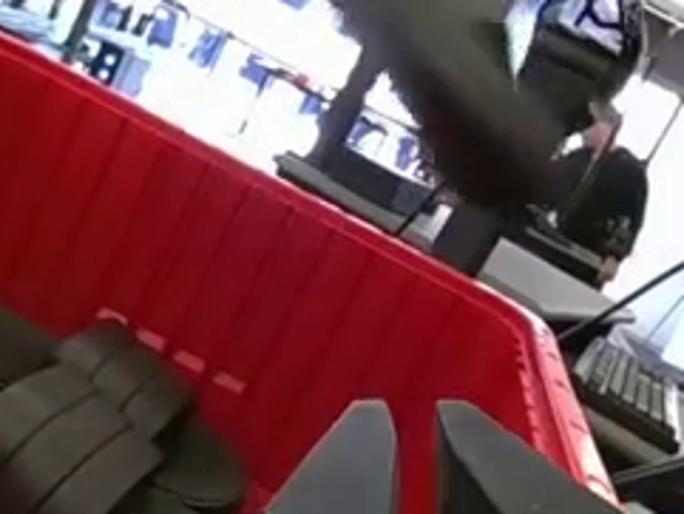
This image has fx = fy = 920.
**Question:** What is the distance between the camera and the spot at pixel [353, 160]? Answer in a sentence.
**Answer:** The distance from the camera to the spot at pixel [353, 160] is 146.1cm.

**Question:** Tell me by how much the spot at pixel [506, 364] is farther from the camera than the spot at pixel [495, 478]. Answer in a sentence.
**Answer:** From the camera, the spot at pixel [506, 364] is more distant than the spot at pixel [495, 478] by 47.6cm.

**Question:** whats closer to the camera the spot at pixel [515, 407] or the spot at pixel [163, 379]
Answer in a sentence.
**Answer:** Between the spot at pixel [515, 407] and the spot at pixel [163, 379], the lens is nearest to the spot at pixel [515, 407].

